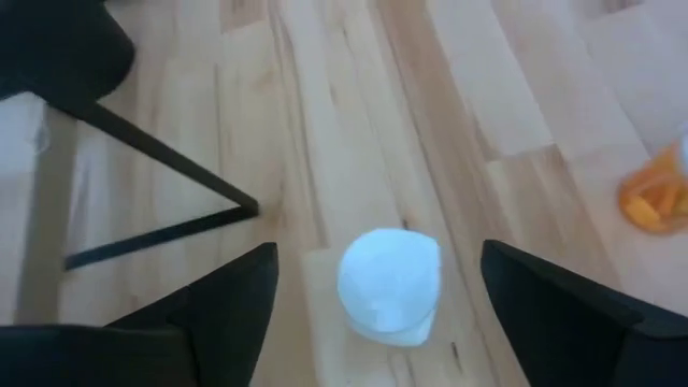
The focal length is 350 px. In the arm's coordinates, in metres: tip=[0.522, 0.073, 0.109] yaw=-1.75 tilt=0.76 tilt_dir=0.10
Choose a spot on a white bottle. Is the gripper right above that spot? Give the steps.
White bottle: pixel (389, 285)
Spot straight below the gripper: (389, 269)
Gap right in the image ≈ 0.000 m
Gap up in the image ≈ -0.005 m
Image right, in the arm's axes = (cos(yaw), sin(yaw)) = (cos(-1.75), sin(-1.75)) = (-0.178, -0.984)
Image up, in the arm's axes = (-sin(yaw), cos(yaw)) = (0.984, -0.178)
Move = gap right × image right + gap up × image up = 0.000 × (-0.178, -0.984) + (-0.005) × (0.984, -0.178) = (-0.005, 0.001) m
New position = tip + move = (0.522, 0.073) + (-0.005, 0.001) = (0.517, 0.074) m
Length of the move = √((-0.005)² + 0.001²) = 0.005 m
Lined up (within 0.02 m)? 0.005 < 0.02, so yes
